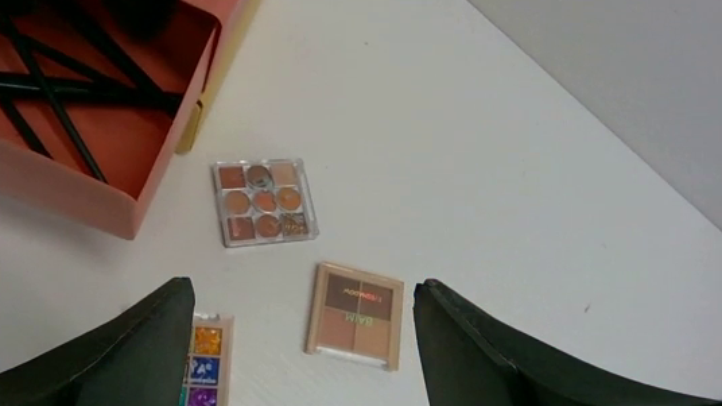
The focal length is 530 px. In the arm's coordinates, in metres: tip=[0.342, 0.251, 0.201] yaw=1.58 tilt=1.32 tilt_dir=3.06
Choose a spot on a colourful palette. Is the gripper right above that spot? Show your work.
Colourful palette: pixel (205, 366)
Where the gripper would land: (202, 390)
Error right in the picture ≈ 0.001 m
Error up in the picture ≈ 0.015 m
Picture right, in the arm's axes = (cos(yaw), sin(yaw)) = (cos(1.58), sin(1.58)) = (-0.009, 1.000)
Picture up, in the arm's axes = (-sin(yaw), cos(yaw)) = (-1.000, -0.009)
Move = error right · picture right + error up · picture up = 0.001 · (-0.009, 1.000) + 0.015 · (-1.000, -0.009) = (-0.015, 0.001) m
Goal = tip + move = (0.342, 0.251) + (-0.015, 0.001) = (0.327, 0.252) m
Distance to move = √((-0.015)² + 0.001²) = 0.015 m
Lined up (within 0.02 m)? 0.015 < 0.02, so yes
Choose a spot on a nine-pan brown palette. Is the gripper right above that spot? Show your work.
Nine-pan brown palette: pixel (264, 203)
Where the gripper would land: (202, 390)
Error right in the picture ≈ 0.036 m
Error up in the picture ≈ 0.137 m
Picture right, in the arm's axes = (cos(yaw), sin(yaw)) = (cos(1.58), sin(1.58)) = (-0.009, 1.000)
Picture up, in the arm's axes = (-sin(yaw), cos(yaw)) = (-1.000, -0.009)
Move = error right · picture right + error up · picture up = 0.036 · (-0.009, 1.000) + 0.137 · (-1.000, -0.009) = (-0.137, 0.035) m
Goal = tip + move = (0.342, 0.251) + (-0.137, 0.035) = (0.205, 0.286) m
Distance to move = √((-0.137)² + 0.035²) = 0.141 m
Lined up (within 0.02 m)? 0.141 ≥ 0.02, so no
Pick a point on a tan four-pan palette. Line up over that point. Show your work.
Tan four-pan palette: pixel (356, 312)
Where the gripper would land: (202, 390)
Error right in the picture ≈ 0.108 m
Error up in the picture ≈ 0.058 m
Picture right, in the arm's axes = (cos(yaw), sin(yaw)) = (cos(1.58), sin(1.58)) = (-0.009, 1.000)
Picture up, in the arm's axes = (-sin(yaw), cos(yaw)) = (-1.000, -0.009)
Move = error right · picture right + error up · picture up = 0.108 · (-0.009, 1.000) + 0.058 · (-1.000, -0.009) = (-0.059, 0.107) m
Goal = tip + move = (0.342, 0.251) + (-0.059, 0.107) = (0.283, 0.358) m
Distance to move = √((-0.059)² + 0.107²) = 0.122 m
Lined up already (within 0.02 m)? 0.122 ≥ 0.02, so no
